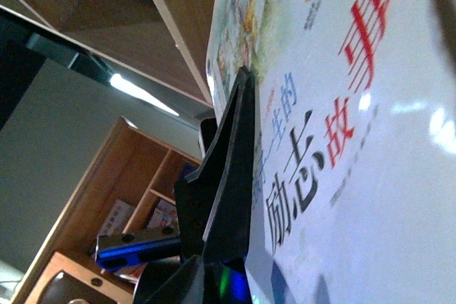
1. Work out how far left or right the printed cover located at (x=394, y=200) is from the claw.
right: 2.1 centimetres
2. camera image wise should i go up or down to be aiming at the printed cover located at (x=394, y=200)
up
